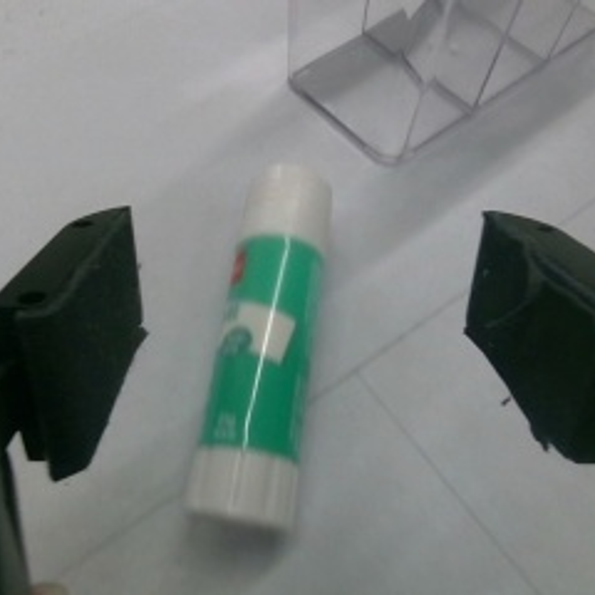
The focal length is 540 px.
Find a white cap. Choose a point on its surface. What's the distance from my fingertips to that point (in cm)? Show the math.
Where the fingertips would meet: at (294, 274), depth ≈ 10.8 cm
White cap: at (291, 194), depth ≈ 14.8 cm
Ahead = object depth - fingertip depth = 14.8 - 10.8 = 4.0 cm
Right of the fingertips ≈ 0.1 cm
Down from the fingertips ≈ -2.4 cm
Straight-line distance = √(ahead² + right² + down²) = √(4.0² + 0.1² + (-2.4)²) = 4.7 cm
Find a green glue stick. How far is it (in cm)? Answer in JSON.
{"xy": [246, 462], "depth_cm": 11.6}
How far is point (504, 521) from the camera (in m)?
0.13
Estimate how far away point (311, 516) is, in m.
0.13
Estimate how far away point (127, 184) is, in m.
0.18
